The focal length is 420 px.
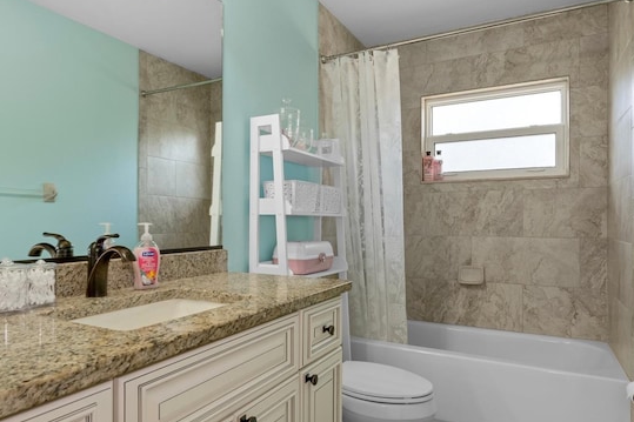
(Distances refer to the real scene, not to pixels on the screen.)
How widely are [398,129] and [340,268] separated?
838mm

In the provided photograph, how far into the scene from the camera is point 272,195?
6.30 ft

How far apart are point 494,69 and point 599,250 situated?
139cm

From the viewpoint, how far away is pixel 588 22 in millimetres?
2770

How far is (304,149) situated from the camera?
205 cm

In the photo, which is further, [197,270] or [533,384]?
[533,384]

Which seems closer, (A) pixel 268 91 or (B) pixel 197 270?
(B) pixel 197 270

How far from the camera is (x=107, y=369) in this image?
63cm

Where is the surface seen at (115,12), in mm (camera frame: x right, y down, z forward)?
(-653, -644, 1342)

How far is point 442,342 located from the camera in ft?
10.0

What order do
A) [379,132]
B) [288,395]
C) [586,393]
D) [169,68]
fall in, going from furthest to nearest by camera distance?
[379,132]
[586,393]
[169,68]
[288,395]

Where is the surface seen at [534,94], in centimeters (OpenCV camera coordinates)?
(150, -80, 299)

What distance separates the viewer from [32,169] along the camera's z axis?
107 cm

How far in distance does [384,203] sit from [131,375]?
74.0 inches

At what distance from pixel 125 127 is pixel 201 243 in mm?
534

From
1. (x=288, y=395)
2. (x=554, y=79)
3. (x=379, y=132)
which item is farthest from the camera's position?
(x=554, y=79)

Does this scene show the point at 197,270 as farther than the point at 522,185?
No

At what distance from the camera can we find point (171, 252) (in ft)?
4.94

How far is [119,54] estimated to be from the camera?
4.37ft

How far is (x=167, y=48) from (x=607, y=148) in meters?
2.65

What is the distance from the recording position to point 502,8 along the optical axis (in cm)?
282

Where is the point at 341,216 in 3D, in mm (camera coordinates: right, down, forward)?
(136, 33, 2344)

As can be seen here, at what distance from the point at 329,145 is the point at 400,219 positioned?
58cm
